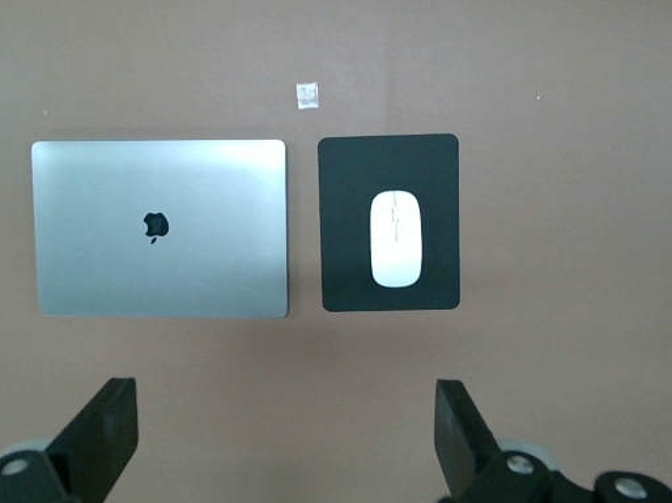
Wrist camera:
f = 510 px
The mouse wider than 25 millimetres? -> yes
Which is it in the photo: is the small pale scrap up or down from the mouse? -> up
